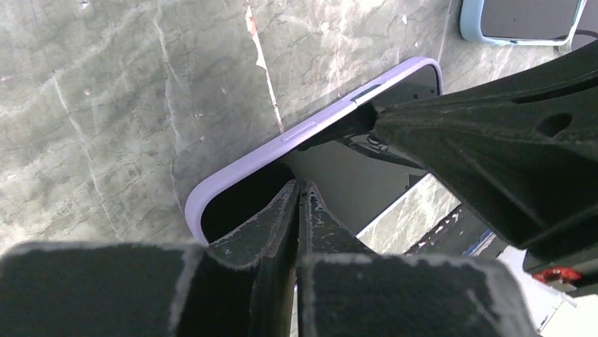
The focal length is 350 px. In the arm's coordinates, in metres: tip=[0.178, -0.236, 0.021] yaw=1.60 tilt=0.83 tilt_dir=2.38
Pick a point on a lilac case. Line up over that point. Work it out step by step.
Lilac case: at (272, 151)
Spot straight below the gripper: (279, 174)
Gap right in the picture ~ -0.008 m
Gap up in the picture ~ 0.015 m
Picture right, in the arm's axes = (cos(yaw), sin(yaw)) = (cos(1.60), sin(1.60)) = (-0.029, 1.000)
Picture up, in the arm's axes = (-sin(yaw), cos(yaw)) = (-1.000, -0.029)
Move = gap right * picture right + gap up * picture up = -0.008 * (-0.029, 1.000) + 0.015 * (-1.000, -0.029) = (-0.015, -0.008) m
Goal = tip + move = (0.178, -0.236) + (-0.015, -0.008) = (0.163, -0.244) m
Length of the move = sqrt((-0.015)**2 + (-0.008)**2) = 0.017 m
Lined up before the move (within 0.02 m)? 0.017 < 0.02, so yes
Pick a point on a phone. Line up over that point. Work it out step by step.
Phone: at (329, 151)
Spot straight below the gripper: (279, 174)
Gap right in the picture ~ 0.025 m
Gap up in the picture ~ 0.008 m
Picture right, in the arm's axes = (cos(yaw), sin(yaw)) = (cos(1.60), sin(1.60)) = (-0.029, 1.000)
Picture up, in the arm's axes = (-sin(yaw), cos(yaw)) = (-1.000, -0.029)
Move = gap right * picture right + gap up * picture up = 0.025 * (-0.029, 1.000) + 0.008 * (-1.000, -0.029) = (-0.009, 0.025) m
Goal = tip + move = (0.178, -0.236) + (-0.009, 0.025) = (0.169, -0.211) m
Length of the move = sqrt((-0.009)**2 + 0.025**2) = 0.027 m
Lined up before the move (within 0.02 m)? 0.027 >= 0.02, so no
